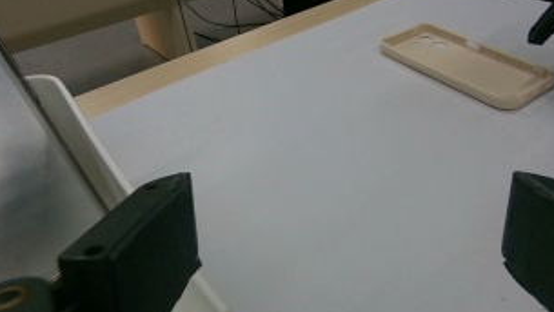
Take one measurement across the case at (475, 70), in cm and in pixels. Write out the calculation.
Real span ~ 17.2 cm
Opposite edges: (388, 38), (541, 95)
Span in the image = sqrt((541 - 388)**2 + (95 - 38)**2) = 163 px
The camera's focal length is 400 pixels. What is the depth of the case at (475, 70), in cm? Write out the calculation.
Distance from the camera = focal length * real span / span in the image = 400 * 17.2 / 163 = 42.2 cm
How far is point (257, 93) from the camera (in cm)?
38.3
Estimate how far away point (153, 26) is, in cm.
186.2
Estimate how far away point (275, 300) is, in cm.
21.1
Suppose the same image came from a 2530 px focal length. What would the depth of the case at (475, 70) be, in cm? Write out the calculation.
Distance from the camera = focal length * real span / span in the image = 2530 * 17.2 / 163 = 267.0 cm
